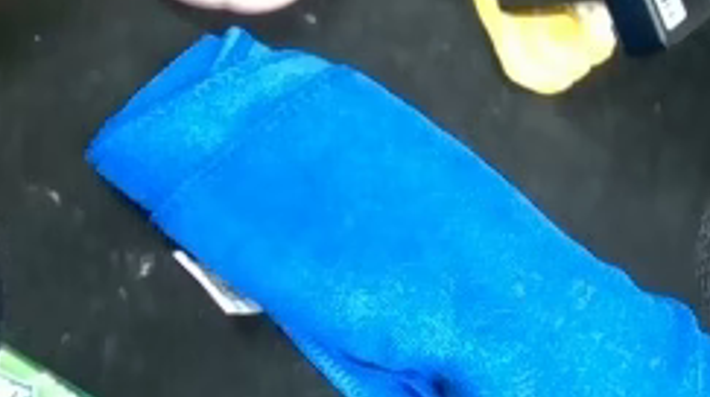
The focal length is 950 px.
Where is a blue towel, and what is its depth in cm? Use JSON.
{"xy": [541, 380], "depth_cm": 25.9}
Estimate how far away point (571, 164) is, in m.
0.36
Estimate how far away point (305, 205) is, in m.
0.28
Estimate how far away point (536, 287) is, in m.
0.27
